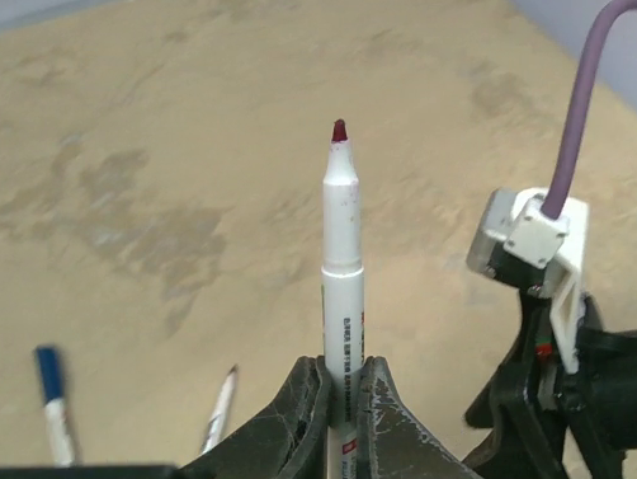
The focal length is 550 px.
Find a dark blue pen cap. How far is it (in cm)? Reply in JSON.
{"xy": [50, 367], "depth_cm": 35.5}
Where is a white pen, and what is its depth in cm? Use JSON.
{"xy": [340, 271], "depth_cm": 12.2}
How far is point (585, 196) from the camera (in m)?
0.561
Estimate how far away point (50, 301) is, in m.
0.384
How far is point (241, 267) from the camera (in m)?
0.433
